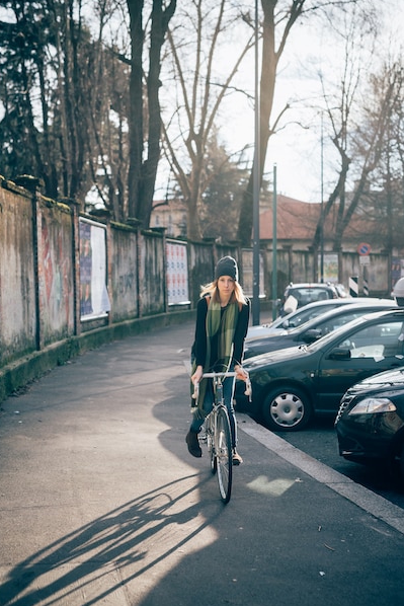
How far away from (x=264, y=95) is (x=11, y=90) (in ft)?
31.1

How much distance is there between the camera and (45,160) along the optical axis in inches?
1076

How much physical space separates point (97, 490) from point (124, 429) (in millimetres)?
2595

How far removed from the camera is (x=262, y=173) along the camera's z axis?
114ft

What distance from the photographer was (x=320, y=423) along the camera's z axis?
10093 mm

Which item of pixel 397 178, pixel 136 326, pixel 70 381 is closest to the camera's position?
pixel 70 381

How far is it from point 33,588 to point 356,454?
3449 millimetres

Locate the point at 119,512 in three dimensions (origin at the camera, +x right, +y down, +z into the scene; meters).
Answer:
(-0.57, 1.46, 5.70)

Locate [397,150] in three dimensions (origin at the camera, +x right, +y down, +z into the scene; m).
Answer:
(11.25, -8.77, 46.65)

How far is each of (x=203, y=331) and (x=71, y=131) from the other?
19.3 m

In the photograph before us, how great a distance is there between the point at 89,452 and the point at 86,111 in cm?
1880

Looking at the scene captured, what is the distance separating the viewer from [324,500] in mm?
6102

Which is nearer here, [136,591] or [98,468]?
[136,591]

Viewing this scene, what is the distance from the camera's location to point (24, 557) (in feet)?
15.6

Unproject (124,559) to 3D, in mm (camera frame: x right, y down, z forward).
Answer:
(-455, 1497, 4751)

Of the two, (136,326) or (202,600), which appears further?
(136,326)

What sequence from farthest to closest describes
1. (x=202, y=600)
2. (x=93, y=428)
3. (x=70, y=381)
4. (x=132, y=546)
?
(x=70, y=381) > (x=93, y=428) > (x=132, y=546) > (x=202, y=600)

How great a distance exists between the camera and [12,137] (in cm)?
3113

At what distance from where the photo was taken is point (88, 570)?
4.58m

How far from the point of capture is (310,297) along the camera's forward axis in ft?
63.0

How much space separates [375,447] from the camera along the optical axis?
265 inches

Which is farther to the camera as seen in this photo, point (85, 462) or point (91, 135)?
point (91, 135)

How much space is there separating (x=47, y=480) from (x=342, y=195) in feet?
144
